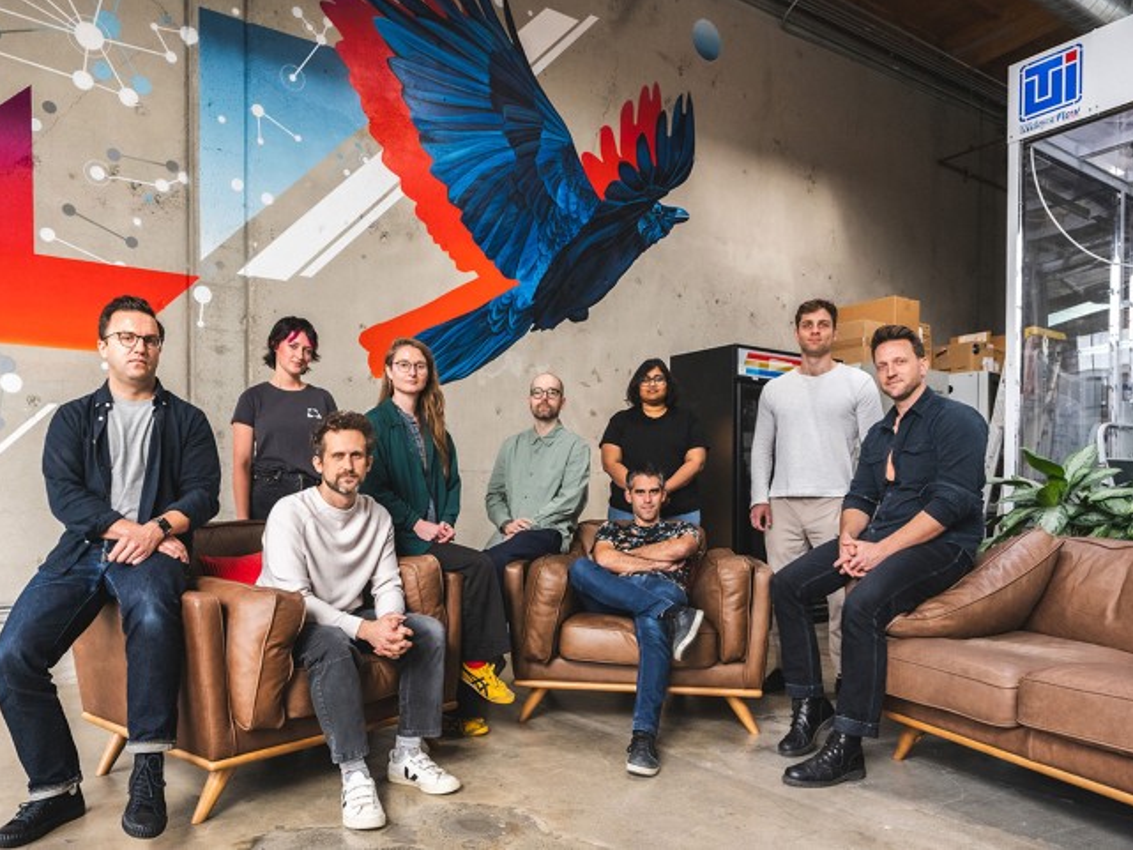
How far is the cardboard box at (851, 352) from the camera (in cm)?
623.8
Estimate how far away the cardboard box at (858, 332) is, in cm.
621.5
